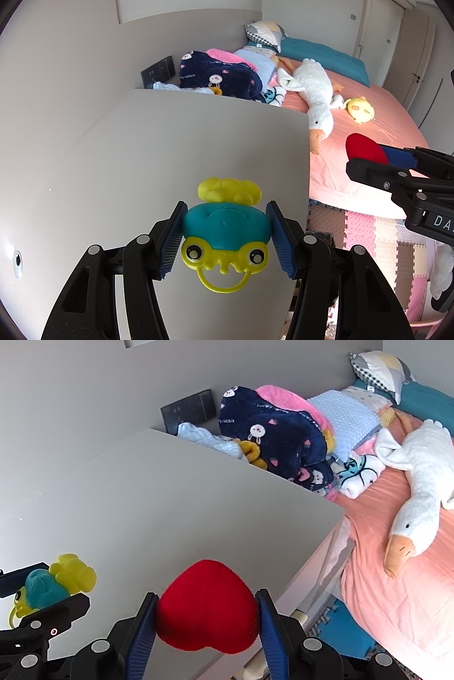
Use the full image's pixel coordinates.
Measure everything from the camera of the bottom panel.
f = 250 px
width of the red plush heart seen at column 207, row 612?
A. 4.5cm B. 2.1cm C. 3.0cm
A
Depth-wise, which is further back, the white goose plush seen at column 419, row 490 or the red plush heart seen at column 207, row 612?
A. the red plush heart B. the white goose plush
B
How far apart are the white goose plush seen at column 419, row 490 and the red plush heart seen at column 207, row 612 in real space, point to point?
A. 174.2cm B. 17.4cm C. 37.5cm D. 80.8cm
D
